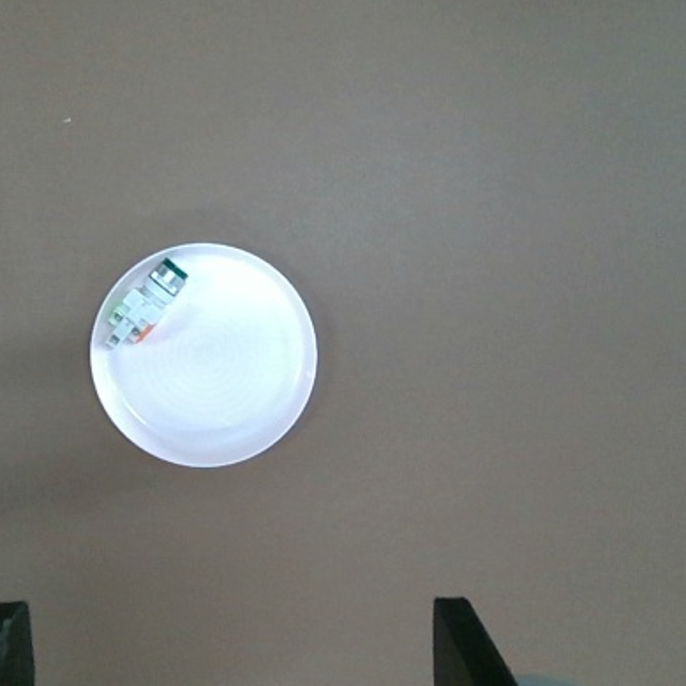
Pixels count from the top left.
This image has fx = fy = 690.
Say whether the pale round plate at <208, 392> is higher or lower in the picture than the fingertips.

Higher.

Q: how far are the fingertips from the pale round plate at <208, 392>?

About 41.5 cm.

